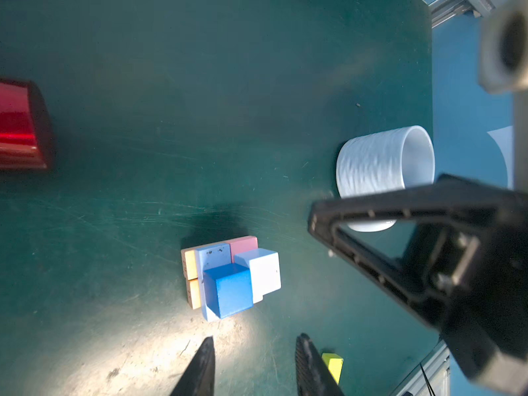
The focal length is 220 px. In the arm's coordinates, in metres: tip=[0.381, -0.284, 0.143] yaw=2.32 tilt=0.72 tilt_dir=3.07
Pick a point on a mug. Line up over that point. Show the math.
Mug: at (385, 164)
Going straight down, the gripper lands at: (176, 278)
Gap right in the picture ≈ 0.217 m
Gap up in the picture ≈ 0.108 m
Picture right, in the arm's axes = (cos(yaw), sin(yaw)) = (cos(2.32), sin(2.32)) = (-0.681, 0.732)
Picture up, in the arm's axes = (-sin(yaw), cos(yaw)) = (-0.732, -0.681)
Move = gap right × picture right + gap up × picture up = 0.217 × (-0.681, 0.732) + 0.108 × (-0.732, -0.681) = (-0.227, 0.085) m
Goal = tip + move = (0.381, -0.284) + (-0.227, 0.085) = (0.154, -0.199) m
Length of the move = √((-0.227)² + 0.085²) = 0.242 m
Lined up to begin with (within 0.02 m)? 0.242 ≥ 0.02, so no
